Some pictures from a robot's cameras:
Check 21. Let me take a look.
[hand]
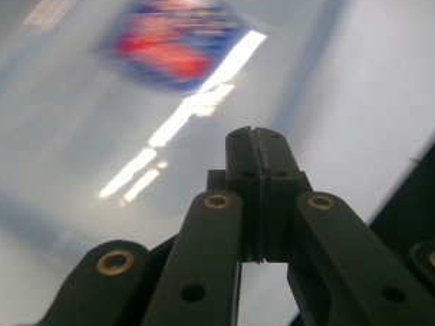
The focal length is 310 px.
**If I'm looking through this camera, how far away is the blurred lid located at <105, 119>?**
19.7 cm

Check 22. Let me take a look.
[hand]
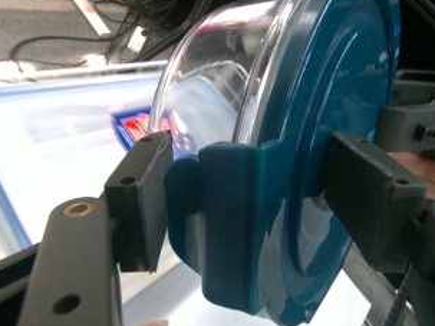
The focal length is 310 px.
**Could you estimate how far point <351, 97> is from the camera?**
13.1 cm

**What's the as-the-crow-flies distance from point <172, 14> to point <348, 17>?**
229.1 cm

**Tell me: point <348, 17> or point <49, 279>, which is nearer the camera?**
Point <49, 279>

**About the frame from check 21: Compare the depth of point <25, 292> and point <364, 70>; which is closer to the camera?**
Point <25, 292>

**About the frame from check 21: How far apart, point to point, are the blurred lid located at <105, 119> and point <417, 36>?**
24.2 cm

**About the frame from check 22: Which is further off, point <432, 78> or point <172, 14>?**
Point <172, 14>

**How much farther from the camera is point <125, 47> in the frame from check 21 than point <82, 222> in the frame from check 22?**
14.5 cm

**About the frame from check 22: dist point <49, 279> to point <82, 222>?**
1.6 cm

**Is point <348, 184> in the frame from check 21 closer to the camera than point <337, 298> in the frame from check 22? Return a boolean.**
True

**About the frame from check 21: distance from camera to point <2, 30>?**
21.3 cm

